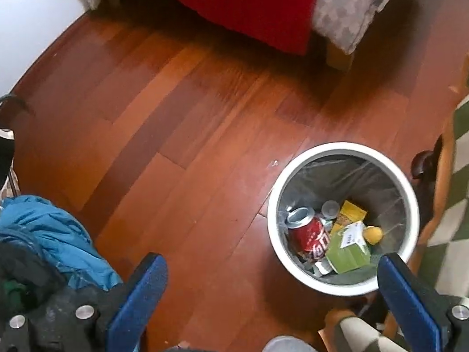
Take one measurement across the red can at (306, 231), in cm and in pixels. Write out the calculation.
Physical span: about 11.5 cm
Edges: (296, 209), (319, 259)
Span in pixels = sqrt((319 - 296)^2 + (259 - 209)^2) = 55 px
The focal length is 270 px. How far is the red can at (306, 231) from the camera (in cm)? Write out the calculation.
Distance = focal length * physical span / span in pixels = 270 * 11.5 / 55 = 56.5 cm
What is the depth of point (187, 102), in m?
0.858
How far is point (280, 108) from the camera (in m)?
0.832
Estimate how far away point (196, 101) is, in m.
0.857
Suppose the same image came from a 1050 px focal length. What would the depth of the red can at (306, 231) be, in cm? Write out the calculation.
Distance = focal length * physical span / span in pixels = 1050 * 11.5 / 55 = 219.5 cm
